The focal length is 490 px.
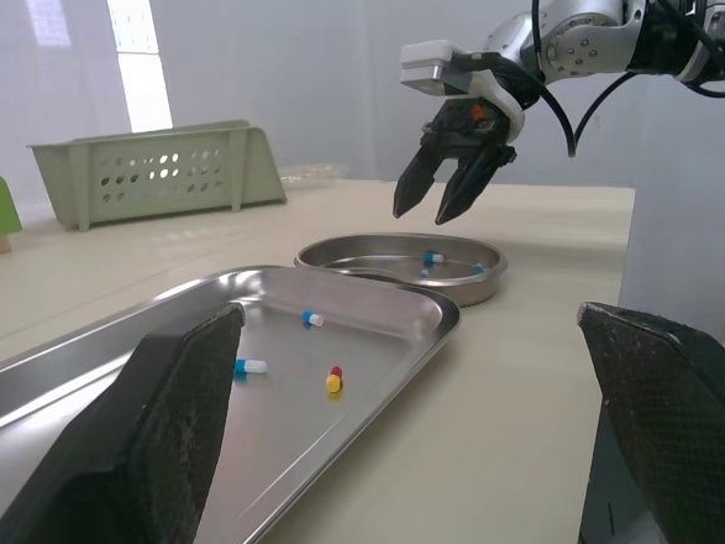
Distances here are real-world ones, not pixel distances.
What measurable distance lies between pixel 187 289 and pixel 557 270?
30.5 centimetres

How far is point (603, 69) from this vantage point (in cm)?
37.8

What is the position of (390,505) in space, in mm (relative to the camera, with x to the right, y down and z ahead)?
(12, 92, 189)

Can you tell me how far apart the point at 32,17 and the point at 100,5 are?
131 mm

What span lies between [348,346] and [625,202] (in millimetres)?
478

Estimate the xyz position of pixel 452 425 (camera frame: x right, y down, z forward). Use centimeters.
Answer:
(4.4, 7.4, 23.1)

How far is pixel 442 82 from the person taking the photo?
35.7 centimetres

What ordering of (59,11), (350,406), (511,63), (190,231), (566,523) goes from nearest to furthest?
(566,523) < (350,406) < (511,63) < (190,231) < (59,11)

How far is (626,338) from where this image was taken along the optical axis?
8.3 cm

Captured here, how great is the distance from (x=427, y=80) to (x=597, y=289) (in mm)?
206

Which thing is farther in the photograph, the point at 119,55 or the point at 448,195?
the point at 119,55

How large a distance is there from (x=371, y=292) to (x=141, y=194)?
46.7 centimetres

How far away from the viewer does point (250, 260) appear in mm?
487

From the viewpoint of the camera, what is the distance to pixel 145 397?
2.49 inches

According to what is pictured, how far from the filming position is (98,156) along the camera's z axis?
63.7cm

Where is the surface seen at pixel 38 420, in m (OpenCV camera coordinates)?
(-0.174, 0.080, 0.261)

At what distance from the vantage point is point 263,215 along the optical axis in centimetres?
67.1

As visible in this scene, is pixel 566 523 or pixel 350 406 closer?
pixel 566 523

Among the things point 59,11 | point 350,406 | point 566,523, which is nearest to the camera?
point 566,523

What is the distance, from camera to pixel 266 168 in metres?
0.712

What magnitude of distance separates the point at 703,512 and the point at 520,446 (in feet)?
0.520

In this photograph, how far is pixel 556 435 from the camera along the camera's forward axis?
0.220 meters

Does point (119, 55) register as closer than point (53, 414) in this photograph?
No
